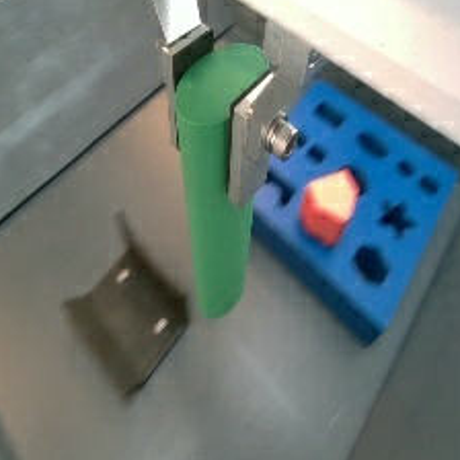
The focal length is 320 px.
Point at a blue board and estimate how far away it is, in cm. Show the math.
Pixel: (407, 200)
Opposite edges: (300, 277), (397, 132)
Size in pixels = sqrt((397 - 300)^2 + (277 - 132)^2) = 174 px
Real size: about 23.0 cm
Distance from the camera = focal length * real size / size in pixels = 320 * 23.0 / 174 = 42.3 cm
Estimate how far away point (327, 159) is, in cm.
45.9
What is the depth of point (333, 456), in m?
0.350
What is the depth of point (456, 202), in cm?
48.1
